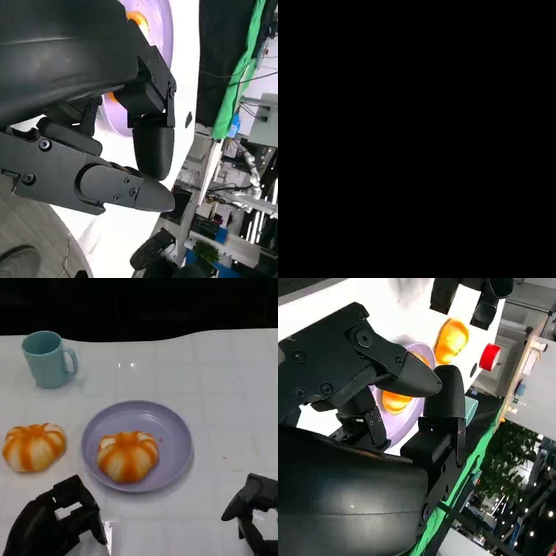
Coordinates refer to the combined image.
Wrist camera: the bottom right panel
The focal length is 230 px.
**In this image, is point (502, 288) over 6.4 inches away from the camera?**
yes

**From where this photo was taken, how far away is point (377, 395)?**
around 14.0 inches

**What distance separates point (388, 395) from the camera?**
around 14.0 inches

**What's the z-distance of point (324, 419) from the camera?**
around 11.5 inches

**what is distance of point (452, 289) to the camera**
around 11.2 inches

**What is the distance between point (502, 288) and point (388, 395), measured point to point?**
around 8.6 inches

